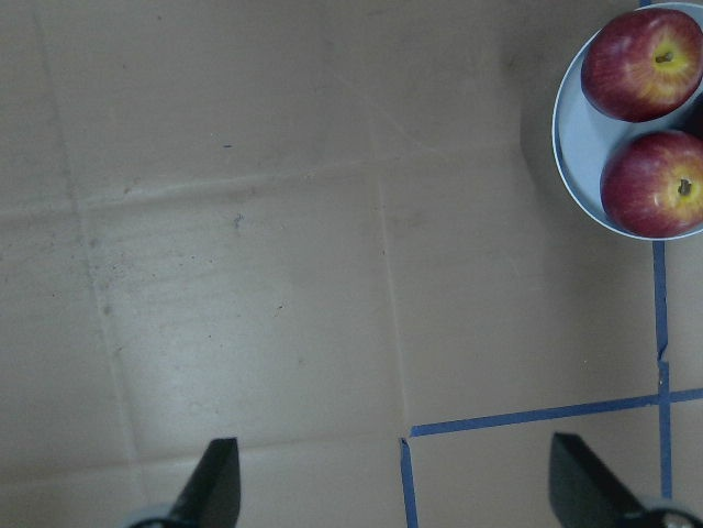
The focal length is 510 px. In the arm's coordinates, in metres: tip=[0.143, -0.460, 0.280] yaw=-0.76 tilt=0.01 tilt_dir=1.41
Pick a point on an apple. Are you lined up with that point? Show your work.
Apple: pixel (653, 175)
Where the gripper would land: (370, 303)
Gap right in the picture ≈ 0.202 m
Gap up in the picture ≈ 0.101 m
Picture right, in the arm's axes = (cos(yaw), sin(yaw)) = (cos(-0.76), sin(-0.76)) = (0.725, -0.689)
Picture up, in the arm's axes = (-sin(yaw), cos(yaw)) = (0.689, 0.725)
Move = gap right · picture right + gap up · picture up = 0.202 · (0.725, -0.689) + 0.101 · (0.689, 0.725) = (0.216, -0.066) m
New position = tip + move = (0.143, -0.460) + (0.216, -0.066) = (0.359, -0.526) m
Length of the move = √(0.216² + (-0.066)²) = 0.226 m
Lined up (within 0.02 m)? 0.226 ≥ 0.02, so no
